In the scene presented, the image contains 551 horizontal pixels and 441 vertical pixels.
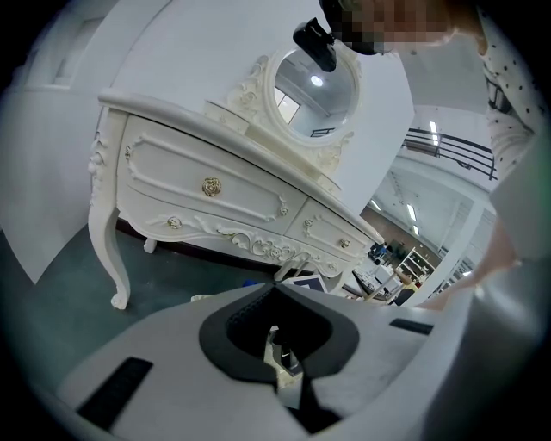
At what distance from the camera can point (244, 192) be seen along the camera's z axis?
0.771 ft

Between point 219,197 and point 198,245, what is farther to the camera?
point 198,245

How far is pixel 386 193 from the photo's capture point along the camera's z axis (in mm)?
3775

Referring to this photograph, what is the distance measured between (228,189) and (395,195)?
17.689ft

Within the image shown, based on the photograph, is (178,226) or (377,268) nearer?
(178,226)

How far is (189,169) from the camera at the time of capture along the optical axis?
0.173m

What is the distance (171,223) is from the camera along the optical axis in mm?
203

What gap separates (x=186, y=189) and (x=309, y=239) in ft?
1.024

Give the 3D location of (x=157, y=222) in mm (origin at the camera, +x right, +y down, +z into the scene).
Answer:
(-219, 4, 196)

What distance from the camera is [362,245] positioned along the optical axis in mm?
413

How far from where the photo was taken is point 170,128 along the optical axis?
0.130 m

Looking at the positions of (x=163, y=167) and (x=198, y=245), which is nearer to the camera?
(x=163, y=167)

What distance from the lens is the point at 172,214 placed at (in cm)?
20.0

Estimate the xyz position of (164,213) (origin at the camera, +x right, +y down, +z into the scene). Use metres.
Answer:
(-0.197, -0.013, 0.194)

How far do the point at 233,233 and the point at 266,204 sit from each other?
9.5 cm

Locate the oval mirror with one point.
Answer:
[313, 85]

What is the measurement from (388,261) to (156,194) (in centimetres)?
708.0

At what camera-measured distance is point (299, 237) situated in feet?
1.130
